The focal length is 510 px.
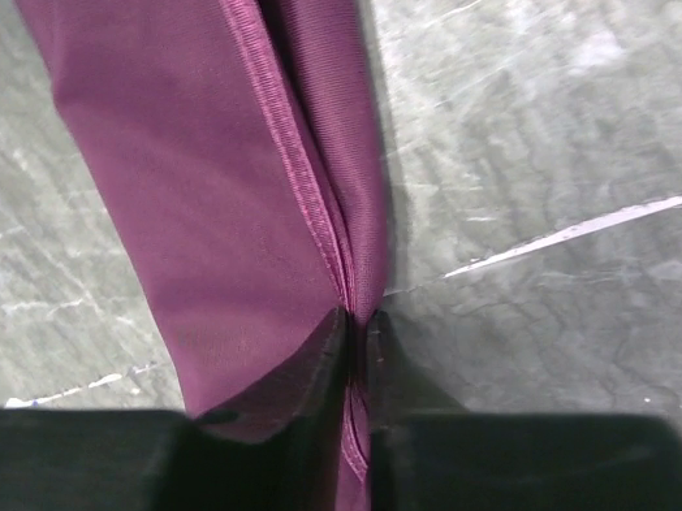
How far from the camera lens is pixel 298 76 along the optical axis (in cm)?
12.5

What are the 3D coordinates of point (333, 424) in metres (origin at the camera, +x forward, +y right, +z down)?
(0.095, -0.001, 0.032)

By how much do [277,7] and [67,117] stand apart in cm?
8.4

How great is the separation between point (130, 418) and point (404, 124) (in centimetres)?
10.8

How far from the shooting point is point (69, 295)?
200mm

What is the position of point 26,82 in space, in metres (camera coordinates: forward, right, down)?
(0.168, -0.100, -0.055)

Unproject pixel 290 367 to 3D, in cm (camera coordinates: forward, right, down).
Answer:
(10.1, -1.0, 2.2)

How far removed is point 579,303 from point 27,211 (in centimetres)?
18.7

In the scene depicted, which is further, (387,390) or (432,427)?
(387,390)

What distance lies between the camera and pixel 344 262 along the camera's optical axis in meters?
0.137

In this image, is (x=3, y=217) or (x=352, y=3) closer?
(x=352, y=3)

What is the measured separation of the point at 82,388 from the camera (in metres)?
0.219

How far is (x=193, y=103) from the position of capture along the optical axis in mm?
141

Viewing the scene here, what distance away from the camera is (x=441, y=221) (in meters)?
0.134

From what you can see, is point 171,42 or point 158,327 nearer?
point 171,42

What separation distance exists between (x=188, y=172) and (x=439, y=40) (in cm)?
7.9

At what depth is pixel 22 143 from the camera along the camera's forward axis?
179mm

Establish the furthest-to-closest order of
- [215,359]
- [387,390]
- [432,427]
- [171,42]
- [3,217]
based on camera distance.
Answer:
1. [3,217]
2. [215,359]
3. [171,42]
4. [387,390]
5. [432,427]

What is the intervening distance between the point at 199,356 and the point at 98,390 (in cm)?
6.6

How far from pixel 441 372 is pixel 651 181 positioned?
0.077m

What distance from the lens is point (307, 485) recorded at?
6.5 centimetres

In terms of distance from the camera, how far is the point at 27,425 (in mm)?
35

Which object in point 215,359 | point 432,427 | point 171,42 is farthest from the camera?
point 215,359
